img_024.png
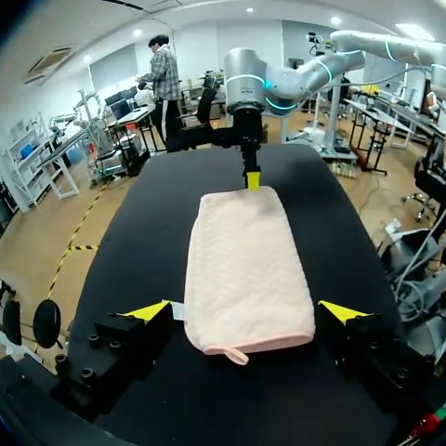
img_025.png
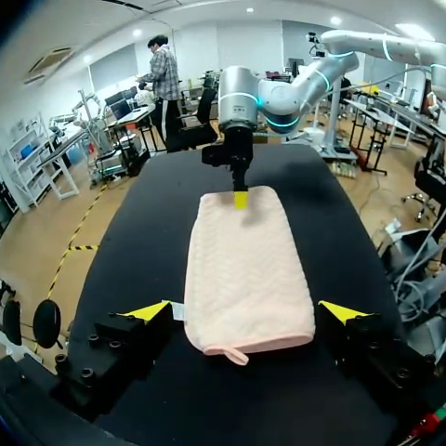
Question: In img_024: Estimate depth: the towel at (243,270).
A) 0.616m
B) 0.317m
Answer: B

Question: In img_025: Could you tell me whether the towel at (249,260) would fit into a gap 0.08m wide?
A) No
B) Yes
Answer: A

